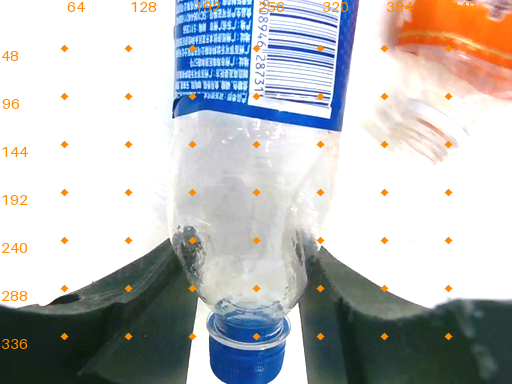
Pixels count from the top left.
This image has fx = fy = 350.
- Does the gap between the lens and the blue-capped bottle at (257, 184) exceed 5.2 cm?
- Yes.
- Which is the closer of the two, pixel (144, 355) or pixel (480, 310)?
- The nearer one is pixel (480, 310).
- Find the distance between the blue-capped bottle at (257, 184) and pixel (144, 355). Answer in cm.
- ~5 cm
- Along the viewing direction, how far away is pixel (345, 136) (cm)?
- Around 17 cm.
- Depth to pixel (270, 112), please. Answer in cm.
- 10 cm or so.
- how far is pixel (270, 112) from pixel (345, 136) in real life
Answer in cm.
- Around 9 cm.
